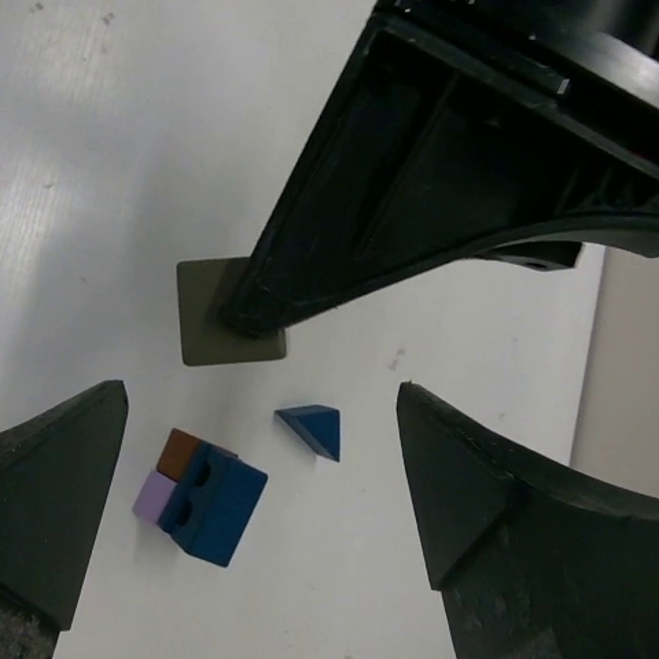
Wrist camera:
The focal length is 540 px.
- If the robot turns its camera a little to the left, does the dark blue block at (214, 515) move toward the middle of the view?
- Yes.
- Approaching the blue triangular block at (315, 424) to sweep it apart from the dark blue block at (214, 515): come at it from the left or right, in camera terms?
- Left.
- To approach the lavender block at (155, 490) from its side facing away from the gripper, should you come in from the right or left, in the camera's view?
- Left.
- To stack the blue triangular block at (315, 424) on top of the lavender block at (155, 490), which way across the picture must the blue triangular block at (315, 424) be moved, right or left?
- Left.
